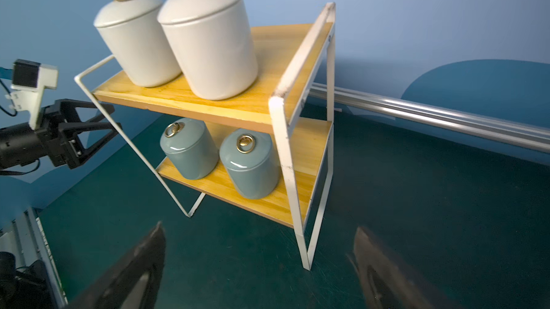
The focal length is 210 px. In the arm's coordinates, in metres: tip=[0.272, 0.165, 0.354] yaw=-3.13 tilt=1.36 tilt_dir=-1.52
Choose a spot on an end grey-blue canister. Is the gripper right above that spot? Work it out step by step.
End grey-blue canister: pixel (187, 144)
Spot straight below the gripper: below the picture
Offset right in the picture ~ -0.129 m
Offset up in the picture ~ 0.187 m
Picture right, in the arm's axes = (cos(yaw), sin(yaw)) = (cos(-3.13), sin(-3.13)) = (-1.000, -0.012)
Picture up, in the arm's axes = (-sin(yaw), cos(yaw)) = (0.012, -1.000)
Move = offset right * picture right + offset up * picture up = -0.129 * (-1.000, -0.012) + 0.187 * (0.012, -1.000) = (0.131, -0.185) m
Goal = tip + move = (0.272, 0.165) + (0.131, -0.185) = (0.403, -0.020) m
Distance to move = sqrt(0.131**2 + (-0.185)**2) = 0.227 m
Lined up (within 0.02 m)? 0.227 >= 0.02, so no
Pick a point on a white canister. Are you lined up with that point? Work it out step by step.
White canister: pixel (128, 27)
Spot straight below the gripper: below the picture
Offset right in the picture ~ -0.121 m
Offset up in the picture ~ 0.177 m
Picture right, in the arm's axes = (cos(yaw), sin(yaw)) = (cos(-3.13), sin(-3.13)) = (-1.000, -0.012)
Picture up, in the arm's axes = (-sin(yaw), cos(yaw)) = (0.012, -1.000)
Move = offset right * picture right + offset up * picture up = -0.121 * (-1.000, -0.012) + 0.177 * (0.012, -1.000) = (0.123, -0.176) m
Goal = tip + move = (0.272, 0.165) + (0.123, -0.176) = (0.395, -0.011) m
Distance to move = sqrt(0.123**2 + (-0.176)**2) = 0.215 m
Lined up (within 0.02 m)? 0.215 >= 0.02, so no
